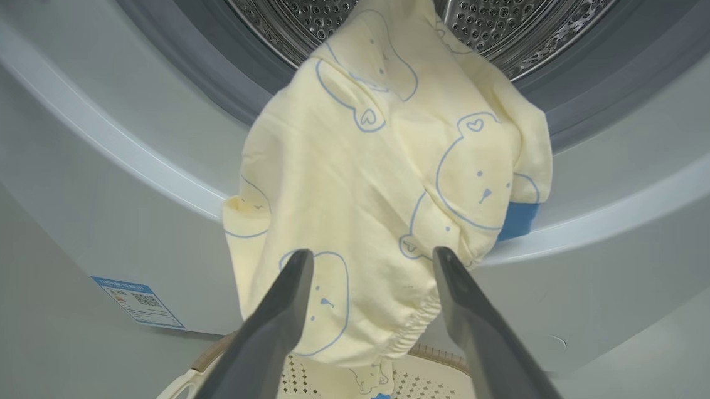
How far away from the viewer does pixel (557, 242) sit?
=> 223 mm.
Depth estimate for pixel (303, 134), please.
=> 174 mm.
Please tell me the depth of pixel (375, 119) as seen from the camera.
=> 170 mm.
